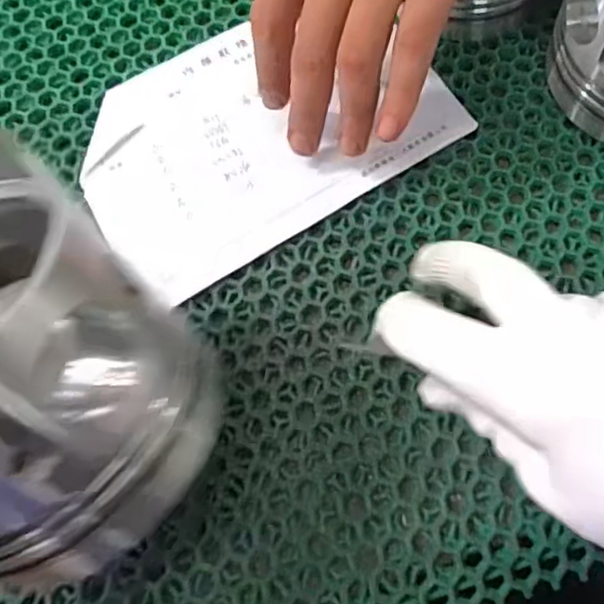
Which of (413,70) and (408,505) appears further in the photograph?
(408,505)

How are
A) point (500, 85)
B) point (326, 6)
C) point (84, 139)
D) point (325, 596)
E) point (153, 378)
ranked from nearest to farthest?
point (153, 378)
point (326, 6)
point (325, 596)
point (500, 85)
point (84, 139)

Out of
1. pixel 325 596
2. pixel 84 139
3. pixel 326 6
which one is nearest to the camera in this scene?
pixel 326 6

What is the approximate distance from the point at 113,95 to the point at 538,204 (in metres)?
0.235

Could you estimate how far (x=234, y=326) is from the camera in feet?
0.993

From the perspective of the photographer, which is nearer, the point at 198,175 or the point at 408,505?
the point at 408,505

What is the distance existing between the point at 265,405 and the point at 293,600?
0.077 m

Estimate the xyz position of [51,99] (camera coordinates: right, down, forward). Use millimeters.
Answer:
(-132, -113, 353)

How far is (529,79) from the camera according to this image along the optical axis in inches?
12.10

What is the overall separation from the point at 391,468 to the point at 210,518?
0.077 m

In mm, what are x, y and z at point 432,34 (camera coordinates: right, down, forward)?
(53, -110, 236)

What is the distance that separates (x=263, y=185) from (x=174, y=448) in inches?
5.53

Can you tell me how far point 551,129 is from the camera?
0.977ft

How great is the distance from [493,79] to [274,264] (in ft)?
0.505

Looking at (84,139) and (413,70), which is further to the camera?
(84,139)

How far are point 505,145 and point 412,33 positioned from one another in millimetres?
94

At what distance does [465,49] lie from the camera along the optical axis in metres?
0.318

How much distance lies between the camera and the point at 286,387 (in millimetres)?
291

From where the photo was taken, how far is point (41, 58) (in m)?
0.363

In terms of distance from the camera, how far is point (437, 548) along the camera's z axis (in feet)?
0.863

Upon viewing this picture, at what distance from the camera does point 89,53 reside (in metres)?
0.359

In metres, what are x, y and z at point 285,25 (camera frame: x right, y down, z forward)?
(-0.006, -0.120, 0.258)

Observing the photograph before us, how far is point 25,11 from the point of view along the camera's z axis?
373 millimetres
